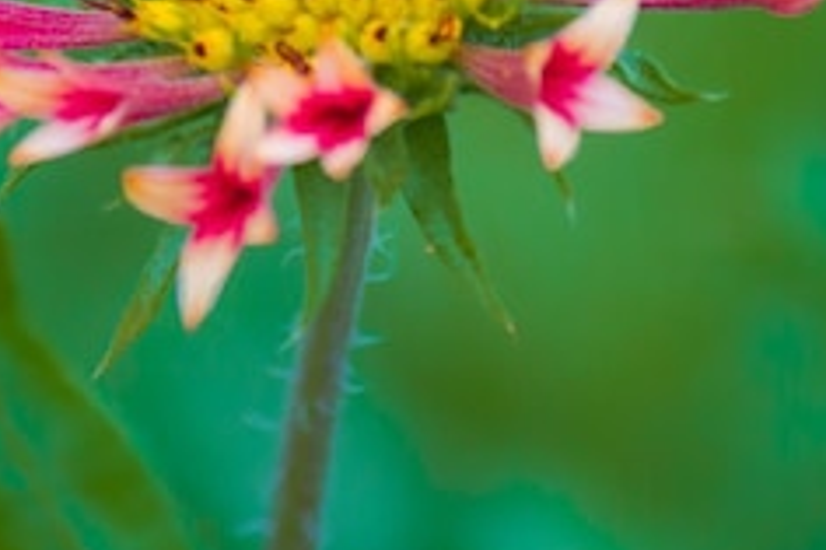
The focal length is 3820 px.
<question>distance camera the green leaf seen at [446, 211]
Give it in centimetres. Round it. Just the number.</question>
<answer>21</answer>
<question>depth from camera for the red and white petal seen at [323, 110]
Give it in centimetres. Round it. Just the number.</question>
<answer>20</answer>
